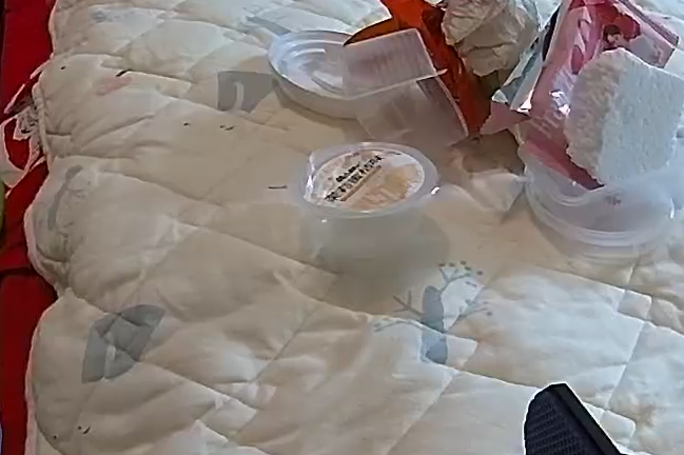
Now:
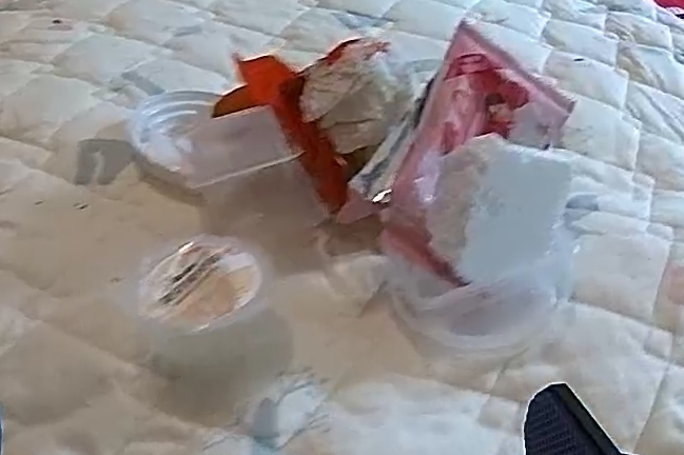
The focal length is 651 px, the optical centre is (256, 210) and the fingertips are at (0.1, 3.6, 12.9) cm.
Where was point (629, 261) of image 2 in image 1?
out of view
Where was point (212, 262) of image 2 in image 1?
[376, 162]
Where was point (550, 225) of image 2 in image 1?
[669, 139]
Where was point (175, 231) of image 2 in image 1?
[322, 149]
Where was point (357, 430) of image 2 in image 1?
[518, 312]
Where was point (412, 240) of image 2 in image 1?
[550, 148]
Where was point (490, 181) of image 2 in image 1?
[622, 89]
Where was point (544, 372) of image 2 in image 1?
[671, 270]
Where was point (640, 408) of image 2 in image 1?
out of view
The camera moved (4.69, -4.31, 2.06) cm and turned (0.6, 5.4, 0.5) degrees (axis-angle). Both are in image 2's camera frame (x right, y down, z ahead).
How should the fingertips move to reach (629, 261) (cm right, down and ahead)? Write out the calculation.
In image 1: out of view, so can't triangulate
Depth ≈ 30.4 cm
Right of the camera ≈ 19.8 cm
Down from the camera ≈ 2.7 cm
Offset = (right, down, depth) - fingertips = (19.8, 2.7, 30.4) - (0.1, 3.6, 12.9) = (19.7, -0.9, 17.5) cm
Between the fingers? no
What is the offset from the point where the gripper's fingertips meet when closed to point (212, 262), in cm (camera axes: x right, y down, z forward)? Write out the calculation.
In image 1: (376, 162)
Lens distortion: small
Without the rotation = (376, 162) rotated by (-0.6, -5.4, -0.5) degrees = (313, 169)
Shift in x = 313 - 212 = 101 px
Pixels from centre = 313 - 256 = 57 px
Depth = (focal length × move right - pixels from centre × move ahead) / shift = (651 × 4.69 - 57 × 2.06) / 101 = (3053.19 - 117.42) / 101 = 2935.77 / 101 = 29.1 cm
Right of the camera = (x - centre x) × depth / focal length = (212 - 256) × 29.1 / 651 = -2.0 cm
Down from the camera = (y - centre y) × depth / focal length = (262 - 210) × 29.1 / 651 = 2.3 cm
Offset = (right, down, depth) - fingertips = (-2.0, 2.3, 29.1) - (0.1, 3.6, 12.9) = (-2.1, -1.3, 16.2) cm
Between the fingers? no
